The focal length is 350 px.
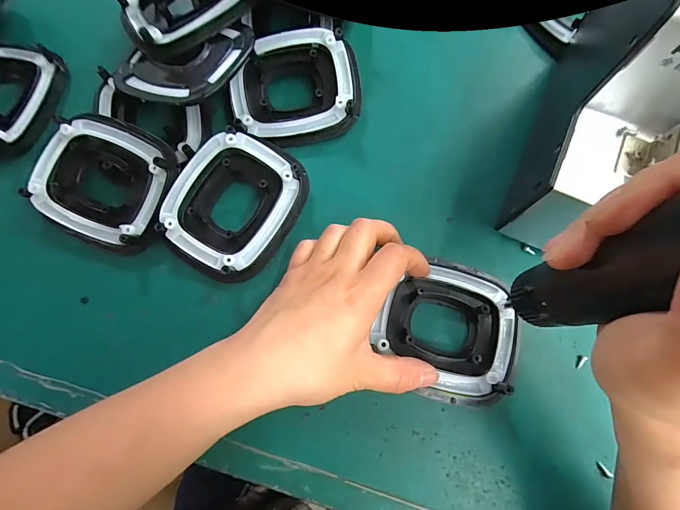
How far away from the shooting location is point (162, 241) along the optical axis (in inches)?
10.69

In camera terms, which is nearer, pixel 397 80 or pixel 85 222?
pixel 85 222

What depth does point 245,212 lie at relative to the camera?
283mm

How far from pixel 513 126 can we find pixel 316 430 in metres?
0.282

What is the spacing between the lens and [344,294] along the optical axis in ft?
0.677

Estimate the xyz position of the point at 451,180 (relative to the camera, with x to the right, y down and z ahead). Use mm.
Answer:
(89, -60, 283)

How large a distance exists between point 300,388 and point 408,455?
0.100 m

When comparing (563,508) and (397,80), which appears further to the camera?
(397,80)

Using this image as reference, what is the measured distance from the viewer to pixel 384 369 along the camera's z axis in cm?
21.5

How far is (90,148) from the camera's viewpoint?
273 mm

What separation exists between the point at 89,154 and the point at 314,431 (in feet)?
0.878

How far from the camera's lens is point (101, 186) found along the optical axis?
11.02 inches

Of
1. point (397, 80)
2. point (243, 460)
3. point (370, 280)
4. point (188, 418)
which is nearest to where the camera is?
point (188, 418)

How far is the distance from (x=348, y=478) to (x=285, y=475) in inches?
1.63

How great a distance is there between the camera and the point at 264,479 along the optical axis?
232mm

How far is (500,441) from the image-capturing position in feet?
0.771

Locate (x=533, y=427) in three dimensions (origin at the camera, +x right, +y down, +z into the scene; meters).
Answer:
(0.130, 0.116, 0.238)

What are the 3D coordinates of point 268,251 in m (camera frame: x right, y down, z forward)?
(-0.054, -0.003, 0.267)

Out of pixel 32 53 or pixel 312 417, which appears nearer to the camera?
pixel 312 417

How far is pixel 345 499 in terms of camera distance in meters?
0.228

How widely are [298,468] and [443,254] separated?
17.9 cm

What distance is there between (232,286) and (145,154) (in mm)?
118

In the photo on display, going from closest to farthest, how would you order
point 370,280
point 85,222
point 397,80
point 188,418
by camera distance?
point 188,418
point 370,280
point 85,222
point 397,80
